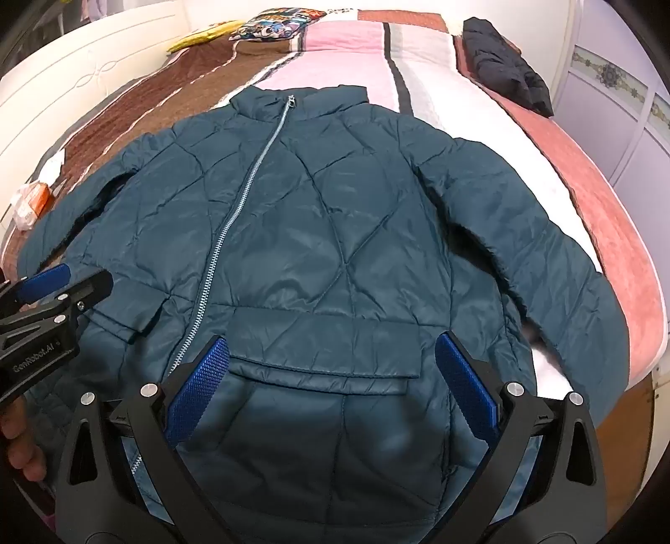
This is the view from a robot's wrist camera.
Of pixel 369,166 and pixel 373,114, the camera is farther from pixel 373,114.
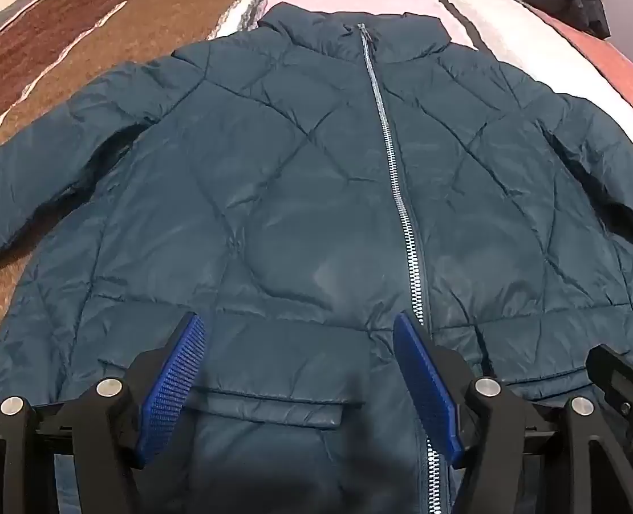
Of pixel 0,175 and pixel 548,321, the camera is farther from pixel 0,175.
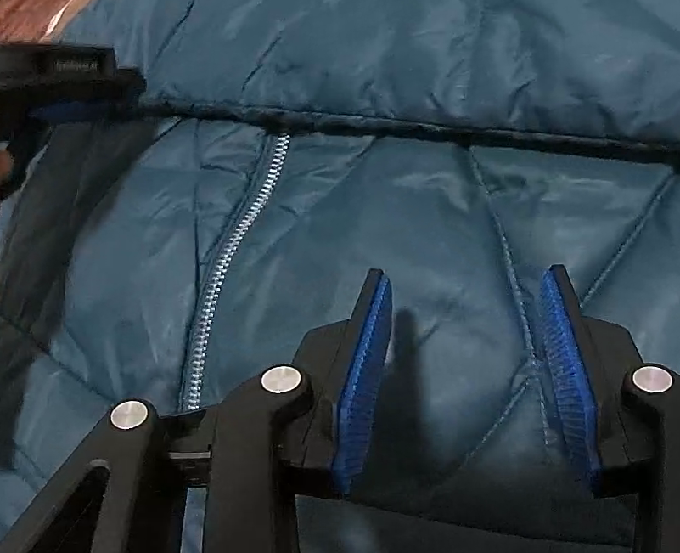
Of pixel 185,215 and pixel 175,437, the camera is farther from pixel 185,215.
